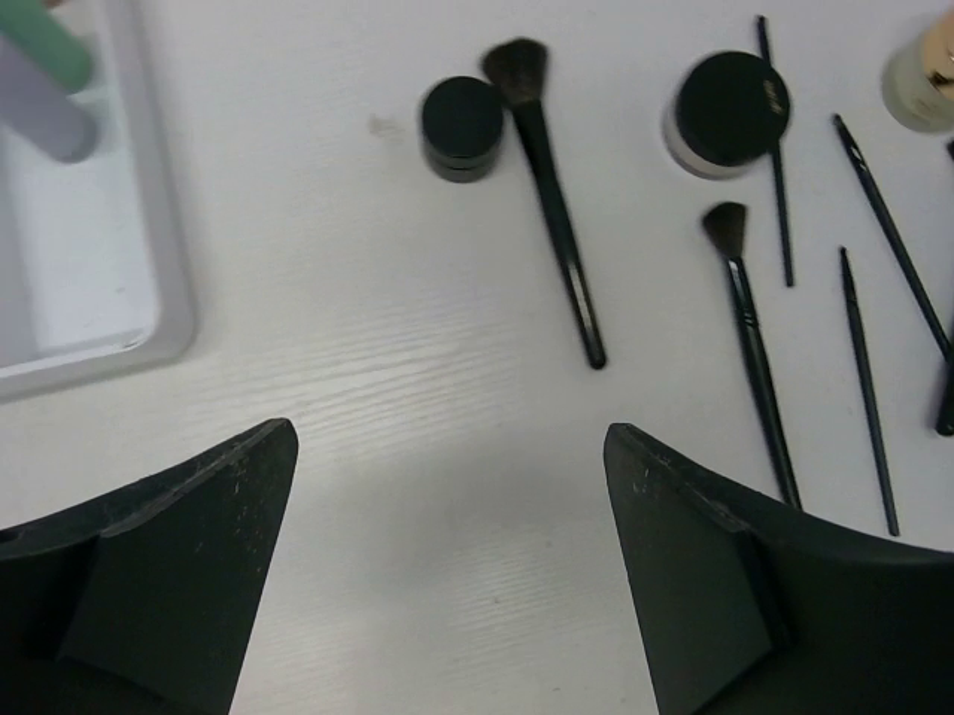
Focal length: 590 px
**Turning the image 90 degrees clockwise, in which half would the tan bottle near 918,73 land, top or bottom?**
bottom

**If a cursor that belongs on the tan bottle near 918,73 sat on the black brush near 515,66 instead, which way would it be off, left or right?**
left

**To push the white tray near 94,286 off the nearer of the photo's left and right edges, which side of it do I poke, left or right?**
right

